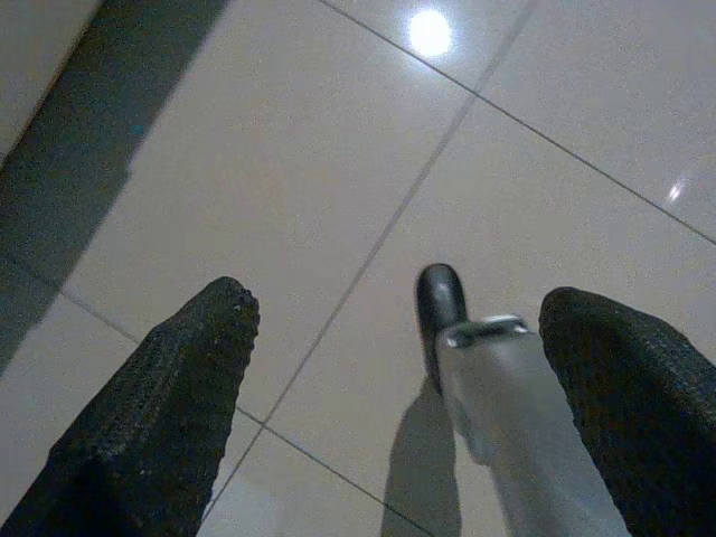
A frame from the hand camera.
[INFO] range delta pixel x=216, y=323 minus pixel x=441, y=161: -0.566 metres.
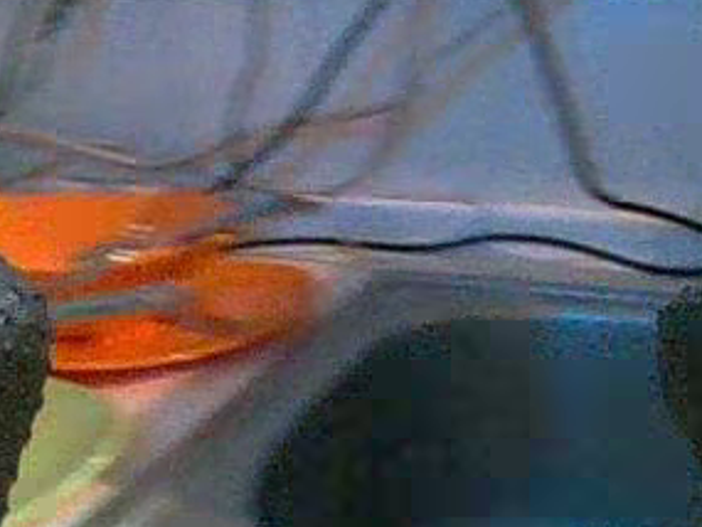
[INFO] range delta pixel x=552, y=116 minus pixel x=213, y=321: 0.091 metres.
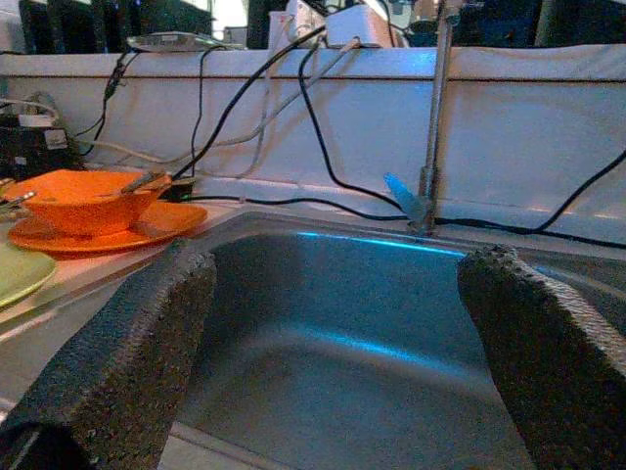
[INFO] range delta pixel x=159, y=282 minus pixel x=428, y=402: -0.371 metres.
